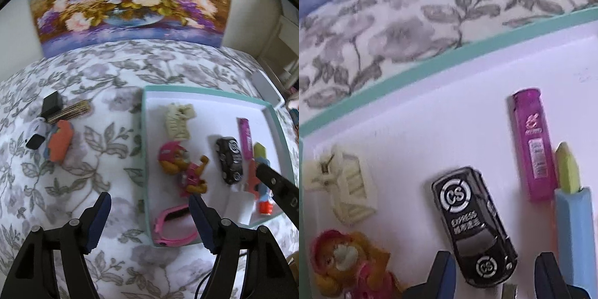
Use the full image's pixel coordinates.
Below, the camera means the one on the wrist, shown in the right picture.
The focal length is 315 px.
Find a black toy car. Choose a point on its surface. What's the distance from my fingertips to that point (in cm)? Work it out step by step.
Where the fingertips would meet: at (493, 264), depth ≈ 12.9 cm
Black toy car: at (472, 223), depth ≈ 16.3 cm
Forward = object depth - fingertip depth = 16.3 - 12.9 = 3.4 cm
Right of the fingertips ≈ -1.1 cm
Down from the fingertips ≈ -1.3 cm
Total distance = √(forward² + right² + down²) = √(3.4² + (-1.1)² + (-1.3)²) = 3.8 cm
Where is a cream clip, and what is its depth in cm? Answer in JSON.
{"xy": [344, 183], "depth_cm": 18.8}
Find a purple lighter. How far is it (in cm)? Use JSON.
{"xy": [532, 144], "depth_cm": 19.1}
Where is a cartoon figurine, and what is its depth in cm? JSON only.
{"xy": [354, 268], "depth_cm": 16.8}
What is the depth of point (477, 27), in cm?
25.9
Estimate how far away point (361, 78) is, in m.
0.265
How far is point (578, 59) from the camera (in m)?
0.222
